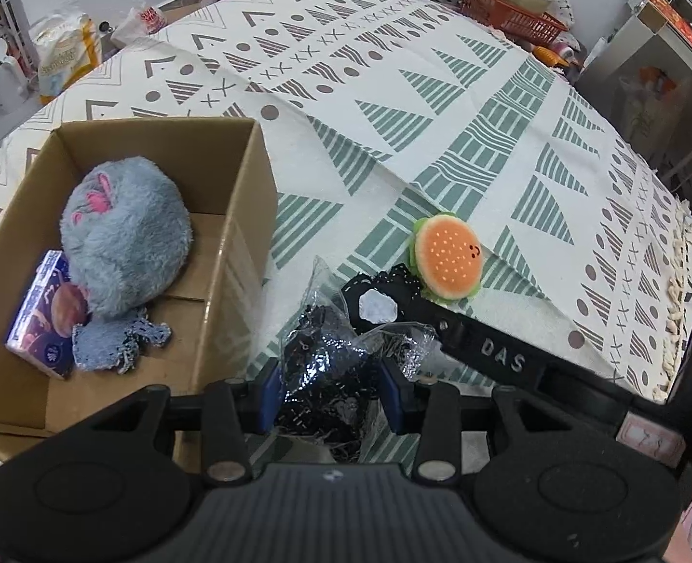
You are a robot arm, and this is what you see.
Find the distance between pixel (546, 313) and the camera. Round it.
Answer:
It's 26 centimetres away.
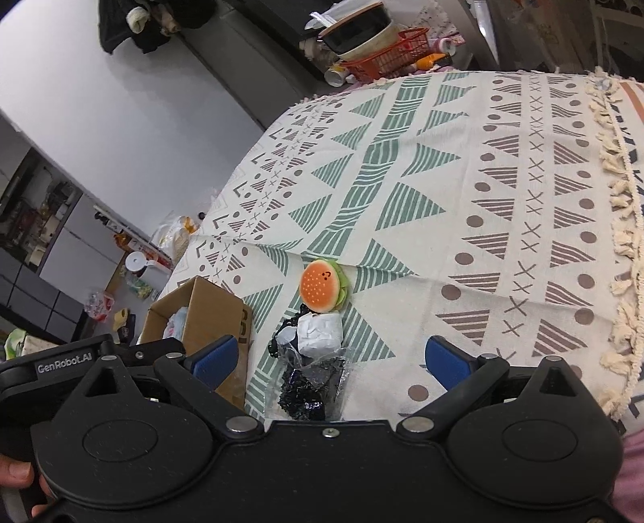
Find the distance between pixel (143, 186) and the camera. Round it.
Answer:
It's 123 centimetres away.
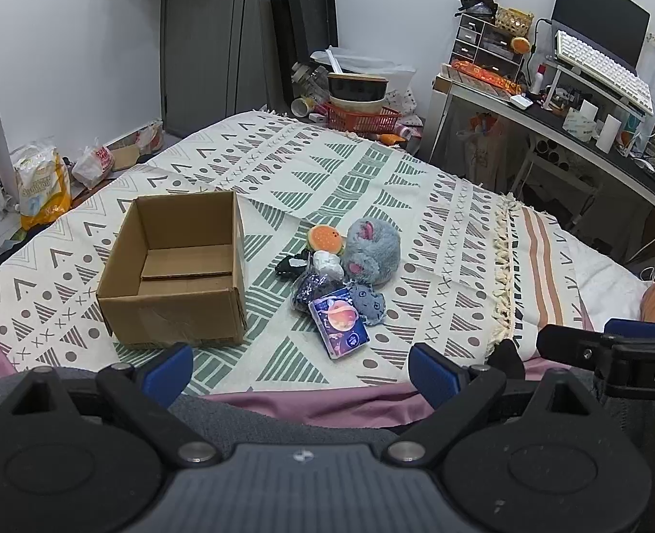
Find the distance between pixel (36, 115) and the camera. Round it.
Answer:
It's 98 centimetres away.
